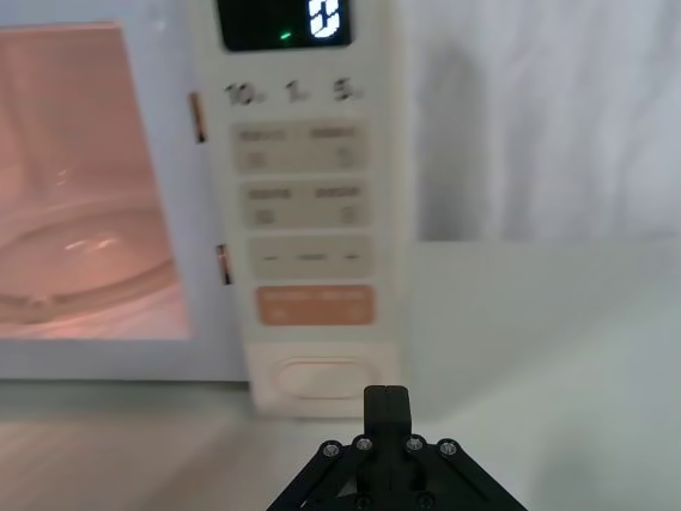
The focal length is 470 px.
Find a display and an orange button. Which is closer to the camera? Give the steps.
Display: at (281, 16), depth ≈ 18.0 cm
Orange button: at (315, 305), depth ≈ 23.4 cm
Comparison: 18.0 < 23.4
Closer to the camera: display
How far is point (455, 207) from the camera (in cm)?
57.0
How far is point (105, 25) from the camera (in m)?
0.187
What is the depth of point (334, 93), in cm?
19.1
